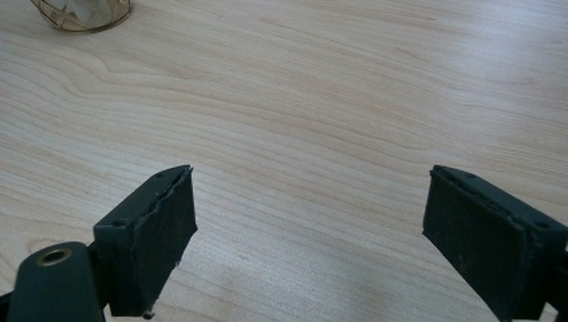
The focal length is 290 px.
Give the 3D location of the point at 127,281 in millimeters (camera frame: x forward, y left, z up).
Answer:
(65, 35, -27)

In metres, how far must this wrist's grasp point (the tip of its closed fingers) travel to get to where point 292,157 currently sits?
0.055

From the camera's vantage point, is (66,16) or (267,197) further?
(66,16)

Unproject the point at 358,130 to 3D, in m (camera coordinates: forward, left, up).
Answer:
(0.179, -0.046, 0.018)

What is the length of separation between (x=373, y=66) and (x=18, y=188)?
0.232m

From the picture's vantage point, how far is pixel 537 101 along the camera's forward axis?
195mm

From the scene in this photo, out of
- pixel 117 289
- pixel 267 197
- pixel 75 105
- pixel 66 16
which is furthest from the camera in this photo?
pixel 66 16

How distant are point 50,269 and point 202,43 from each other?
209mm

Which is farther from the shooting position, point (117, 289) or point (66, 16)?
point (66, 16)

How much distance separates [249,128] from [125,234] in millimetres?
123

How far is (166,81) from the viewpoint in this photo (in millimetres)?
204

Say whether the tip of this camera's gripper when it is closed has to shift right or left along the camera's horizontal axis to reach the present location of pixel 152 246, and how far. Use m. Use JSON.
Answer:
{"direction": "left", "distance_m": 0.041}

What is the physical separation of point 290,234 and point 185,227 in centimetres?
6.1

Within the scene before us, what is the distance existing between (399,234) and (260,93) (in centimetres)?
12.3

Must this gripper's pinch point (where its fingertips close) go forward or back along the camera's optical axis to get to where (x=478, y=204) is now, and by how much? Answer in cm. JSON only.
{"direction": "back", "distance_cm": 3.7}

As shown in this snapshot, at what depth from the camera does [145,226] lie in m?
0.067

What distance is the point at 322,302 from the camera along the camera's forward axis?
12.3 centimetres

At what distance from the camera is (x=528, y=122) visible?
0.183 meters

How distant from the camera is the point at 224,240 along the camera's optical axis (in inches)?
5.44

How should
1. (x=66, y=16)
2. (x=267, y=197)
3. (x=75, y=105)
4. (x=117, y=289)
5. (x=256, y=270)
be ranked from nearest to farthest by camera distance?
1. (x=117, y=289)
2. (x=256, y=270)
3. (x=267, y=197)
4. (x=75, y=105)
5. (x=66, y=16)

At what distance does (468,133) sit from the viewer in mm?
178

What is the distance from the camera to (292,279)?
128 mm

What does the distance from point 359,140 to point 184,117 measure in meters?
0.110

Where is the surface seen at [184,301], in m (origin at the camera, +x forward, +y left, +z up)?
(0.123, 0.042, -0.060)

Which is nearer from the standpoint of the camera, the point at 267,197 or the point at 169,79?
the point at 267,197

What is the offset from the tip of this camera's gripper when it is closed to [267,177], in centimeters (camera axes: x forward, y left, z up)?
(4.6, 1.8, -0.3)

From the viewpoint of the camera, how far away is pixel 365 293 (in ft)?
0.410
